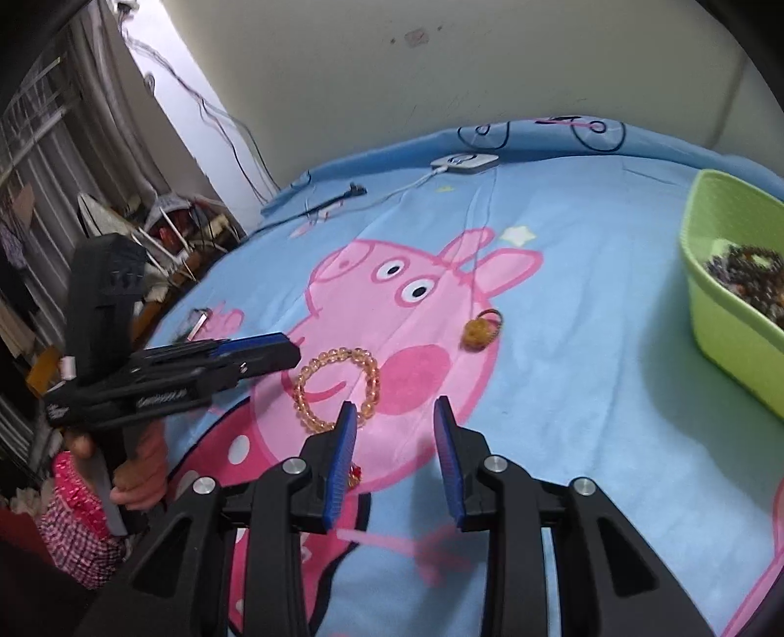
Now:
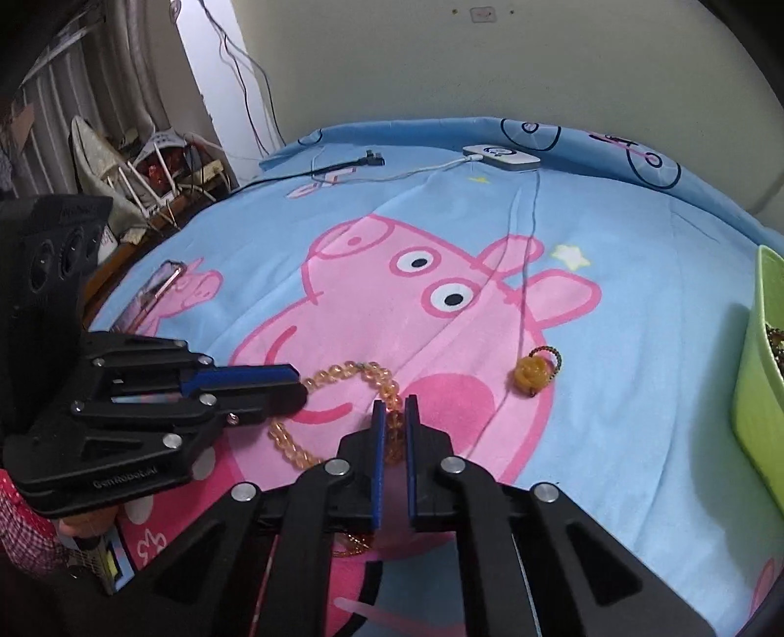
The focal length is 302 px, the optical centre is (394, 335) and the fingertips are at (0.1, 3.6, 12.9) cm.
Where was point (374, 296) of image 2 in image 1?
[359, 302]
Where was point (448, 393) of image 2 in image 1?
[414, 360]
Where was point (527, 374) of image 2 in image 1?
[471, 332]
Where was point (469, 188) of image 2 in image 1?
[436, 199]
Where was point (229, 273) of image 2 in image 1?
[248, 309]
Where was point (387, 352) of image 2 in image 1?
[369, 340]
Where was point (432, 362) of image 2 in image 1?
[403, 340]
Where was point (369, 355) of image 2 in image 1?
[356, 345]
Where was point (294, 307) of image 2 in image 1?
[302, 323]
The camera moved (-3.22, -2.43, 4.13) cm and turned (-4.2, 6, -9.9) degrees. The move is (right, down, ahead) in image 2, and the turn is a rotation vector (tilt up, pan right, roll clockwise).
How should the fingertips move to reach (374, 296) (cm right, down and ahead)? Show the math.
In image 1: (359, 302)
Lens distortion: small
Without the rotation = (359, 302) rotated by (4.2, -6, 9.9) degrees = (334, 270)
Disparity in x = 334 − 374 = -40 px
Pixels from centre = 334 − 394 = -60 px
Depth = (focal length × move right − pixels from centre × move ahead) / disparity = (302 × (-3.22) − (-60) × 4.13) / (-40) = (-972.44 − (-247.8)) / (-40) = -724.64 / (-40) = 18.1 cm
Right of the camera = (x − centre x) × depth / focal length = (374 − 394) × 18.1 / 302 = -1.2 cm
Down from the camera = (y − centre y) × depth / focal length = (296 − 335) × 18.1 / 302 = -2.3 cm
From the fingertips = (right, down, depth) − fingertips = (-1.2, -2.3, 18.1) − (0.1, 3.6, 12.9) = (-1.3, -5.9, 5.2) cm
If I closed now, would that point be between the fingertips? no
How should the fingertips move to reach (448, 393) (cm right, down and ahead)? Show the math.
In image 1: (414, 360)
Lens distortion: small
Without the rotation = (414, 360) rotated by (4.2, -6, 9.9) degrees = (380, 338)
Disparity in x = 380 − 448 = -68 px
Pixels from centre = 380 − 394 = -14 px
Depth = (focal length × move right − pixels from centre × move ahead) / disparity = (302 × (-3.22) − (-14) × 4.13) / (-68) = (-972.44 − (-57.82)) / (-68) = -914.62 / (-68) = 13.5 cm
Right of the camera = (x − centre x) × depth / focal length = (448 − 394) × 13.5 / 302 = 2.4 cm
Down from the camera = (y − centre y) × depth / focal length = (393 − 335) × 13.5 / 302 = 2.6 cm
From the fingertips = (right, down, depth) − fingertips = (2.4, 2.6, 13.5) − (0.1, 3.6, 12.9) = (2.3, -1.0, 0.6) cm
If I closed now, would that point be between the fingertips? maybe
